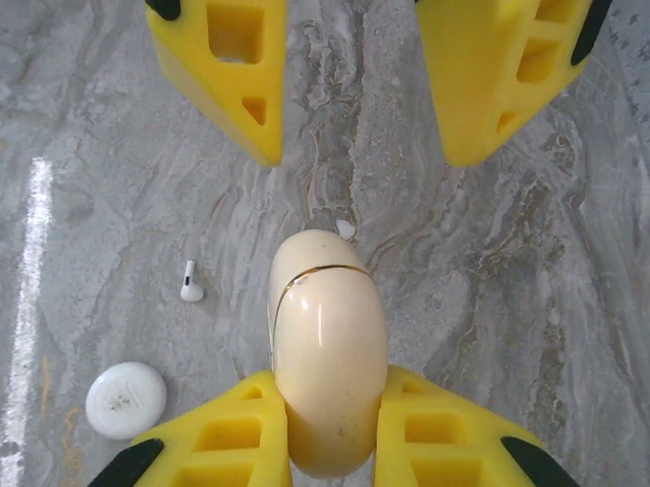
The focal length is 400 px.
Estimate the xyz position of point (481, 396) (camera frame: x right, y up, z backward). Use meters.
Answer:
(0.139, -0.138, -0.354)

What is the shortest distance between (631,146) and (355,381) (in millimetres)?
587

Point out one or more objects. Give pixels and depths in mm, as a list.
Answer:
- counter [102,152]: 316 mm
- closed case [325,324]: 73 mm

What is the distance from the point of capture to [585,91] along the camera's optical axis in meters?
0.497

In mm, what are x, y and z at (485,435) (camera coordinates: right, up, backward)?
(25, -31, -63)

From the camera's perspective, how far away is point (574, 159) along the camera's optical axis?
46.2 cm

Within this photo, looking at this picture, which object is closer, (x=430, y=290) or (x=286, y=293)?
(x=286, y=293)

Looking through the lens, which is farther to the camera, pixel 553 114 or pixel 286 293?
pixel 553 114

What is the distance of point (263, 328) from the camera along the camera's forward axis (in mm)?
317

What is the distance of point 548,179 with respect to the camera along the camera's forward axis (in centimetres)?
44.3

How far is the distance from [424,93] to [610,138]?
26.0 cm

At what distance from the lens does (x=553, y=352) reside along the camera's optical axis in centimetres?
38.6

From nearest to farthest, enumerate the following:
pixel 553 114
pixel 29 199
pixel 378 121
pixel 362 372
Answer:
pixel 362 372, pixel 29 199, pixel 378 121, pixel 553 114

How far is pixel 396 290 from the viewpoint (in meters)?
0.357

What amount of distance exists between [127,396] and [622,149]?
59.3 centimetres

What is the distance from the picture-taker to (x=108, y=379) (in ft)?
0.862

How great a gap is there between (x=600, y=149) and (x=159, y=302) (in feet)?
1.704

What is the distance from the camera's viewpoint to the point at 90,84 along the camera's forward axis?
327mm
